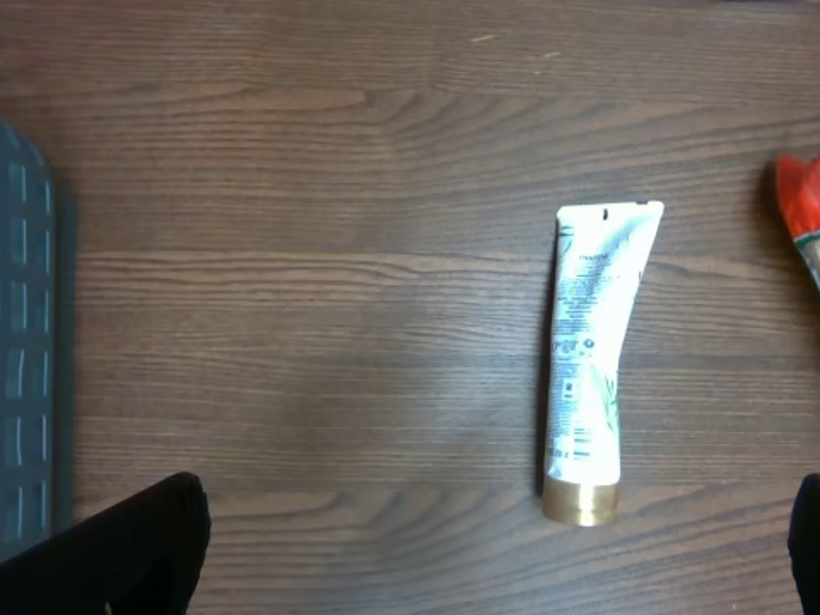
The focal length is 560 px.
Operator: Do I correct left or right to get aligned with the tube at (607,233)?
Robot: right
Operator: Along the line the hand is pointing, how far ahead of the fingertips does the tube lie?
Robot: 286 mm
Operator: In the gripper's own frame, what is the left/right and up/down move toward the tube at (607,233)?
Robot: 78 mm right, 46 mm down
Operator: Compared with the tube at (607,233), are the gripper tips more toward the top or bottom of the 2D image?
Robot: bottom
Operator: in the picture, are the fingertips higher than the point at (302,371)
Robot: no
